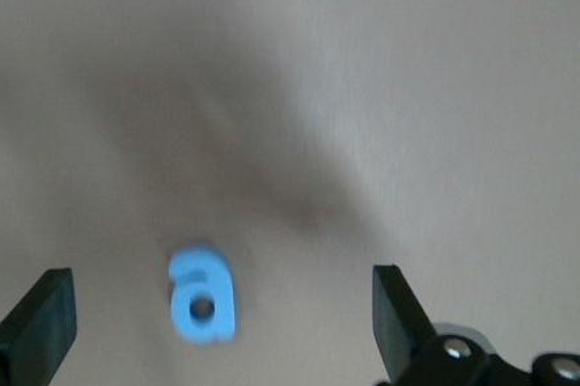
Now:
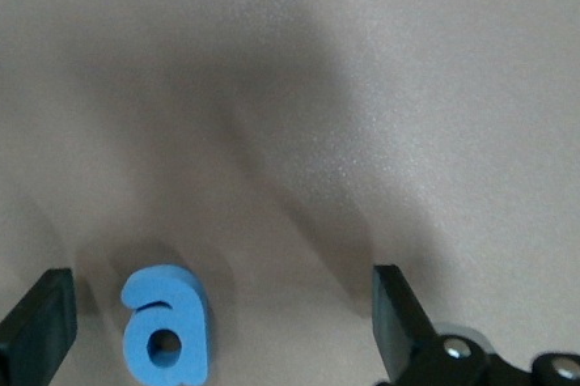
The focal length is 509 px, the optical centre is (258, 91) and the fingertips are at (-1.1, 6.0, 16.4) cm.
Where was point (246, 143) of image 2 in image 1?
[233, 148]
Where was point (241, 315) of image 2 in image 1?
[259, 283]
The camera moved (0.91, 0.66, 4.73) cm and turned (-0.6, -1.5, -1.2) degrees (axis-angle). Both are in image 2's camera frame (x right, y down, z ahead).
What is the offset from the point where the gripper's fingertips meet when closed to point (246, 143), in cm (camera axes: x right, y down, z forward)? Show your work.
Same point in image 1: (233, 148)
Lens distortion: small
Corrected for the turn = (233, 148) rotated by (0.6, 1.5, 1.2) degrees = (245, 142)
Disparity in x = 245 - 246 = -1 px, too small to triangulate
Estimated depth: about 14.8 cm
Right of the camera = (x - centre x) * depth / focal length = (246 - 258) * 14.8 / 509 = -0.3 cm
Down from the camera = (y - centre y) * depth / focal length = (143 - 91) * 14.8 / 509 = 1.5 cm
Offset = (right, down, depth) - fingertips = (-0.3, 1.5, 14.8) - (-1.1, 6.0, 16.4) = (0.8, -4.5, -1.6) cm
Between the fingers? no
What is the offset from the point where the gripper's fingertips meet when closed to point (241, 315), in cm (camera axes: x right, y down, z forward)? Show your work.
Same point in image 1: (259, 283)
Lens distortion: small
Corrected for the turn = (259, 283) rotated by (0.6, 1.5, 1.2) degrees = (268, 277)
Disparity in y = 277 - 315 = -38 px
Pixels from centre = 277 - 91 = 186 px
Depth = (focal length * move down - pixels from centre * move ahead) / disparity = (509 * 0.66 - 186 * 4.73) / (-38) = (335.94 - 879.78) / (-38) = -543.84 / (-38) = 14.3 cm
Right of the camera = (x - centre x) * depth / focal length = (241 - 258) * 14.3 / 509 = -0.5 cm
Down from the camera = (y - centre y) * depth / focal length = (315 - 91) * 14.3 / 509 = 6.3 cm
Offset = (right, down, depth) - fingertips = (-0.5, 6.3, 14.3) - (-1.1, 6.0, 16.4) = (0.6, 0.3, -2.1) cm
Between the fingers? yes
